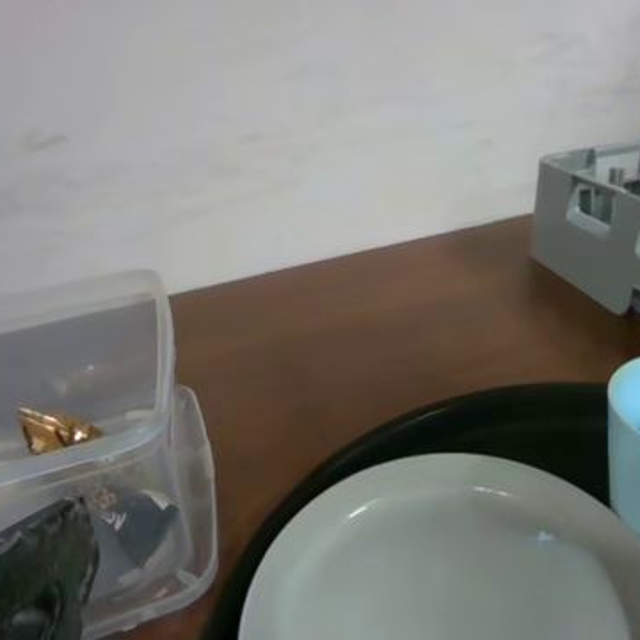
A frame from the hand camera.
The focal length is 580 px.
Query: Could you tell me the side and height adjustment to line the gripper up with the plate located at (452, 544)?
A. 4 cm left, 16 cm down B. 4 cm left, 16 cm up C. 4 cm right, 16 cm up D. 4 cm right, 16 cm down
Result: D. 4 cm right, 16 cm down
Query: Quick check: fingertips to the plate located at (452, 544), along the approach axis, how far?
A. 15 cm B. 131 cm C. 63 cm D. 30 cm
Result: A. 15 cm
